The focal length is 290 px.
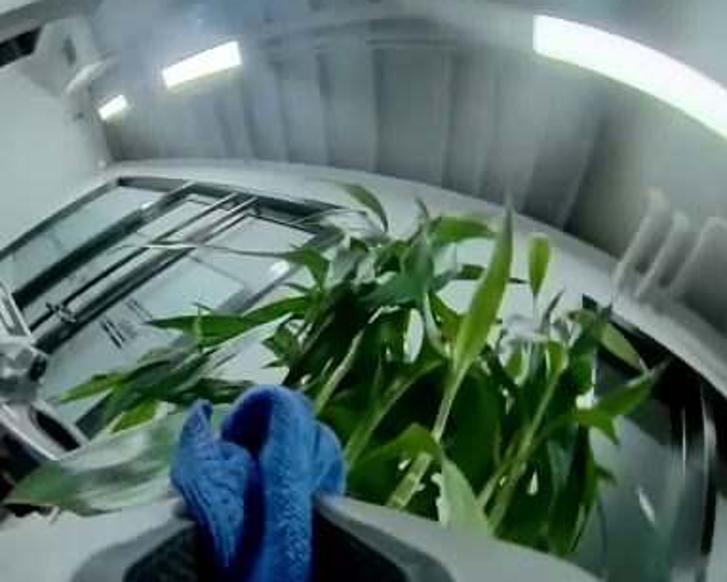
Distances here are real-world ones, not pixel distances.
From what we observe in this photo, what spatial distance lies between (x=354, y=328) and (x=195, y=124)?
3841 millimetres

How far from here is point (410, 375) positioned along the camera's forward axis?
0.267m

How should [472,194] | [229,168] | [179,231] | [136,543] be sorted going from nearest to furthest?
[136,543] < [179,231] < [472,194] < [229,168]

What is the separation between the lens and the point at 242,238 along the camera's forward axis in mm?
1611

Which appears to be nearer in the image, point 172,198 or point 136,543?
point 136,543

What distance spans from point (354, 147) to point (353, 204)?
745 mm

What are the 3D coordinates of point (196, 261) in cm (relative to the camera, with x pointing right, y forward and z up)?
(-91.1, 143.9, 20.0)

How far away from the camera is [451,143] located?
1.895 meters

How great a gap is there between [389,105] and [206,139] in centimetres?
224.1

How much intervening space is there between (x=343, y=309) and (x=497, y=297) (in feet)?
0.453

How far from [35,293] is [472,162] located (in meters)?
3.207

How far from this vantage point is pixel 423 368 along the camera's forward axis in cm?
26.9

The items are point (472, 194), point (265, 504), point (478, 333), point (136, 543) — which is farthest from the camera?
point (472, 194)

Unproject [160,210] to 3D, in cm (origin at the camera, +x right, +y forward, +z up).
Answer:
(-165.3, 205.3, 77.6)

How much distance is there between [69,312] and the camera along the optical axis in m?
1.011

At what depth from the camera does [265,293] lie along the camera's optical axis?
1.132 m

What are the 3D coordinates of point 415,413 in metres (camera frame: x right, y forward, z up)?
(0.055, 0.269, -0.116)

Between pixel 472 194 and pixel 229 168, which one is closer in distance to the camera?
pixel 472 194

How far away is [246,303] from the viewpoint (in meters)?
1.066

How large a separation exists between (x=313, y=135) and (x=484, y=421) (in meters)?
2.584

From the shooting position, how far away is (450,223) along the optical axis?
431mm

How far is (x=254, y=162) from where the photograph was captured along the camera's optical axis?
2709 millimetres

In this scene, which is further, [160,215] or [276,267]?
[160,215]
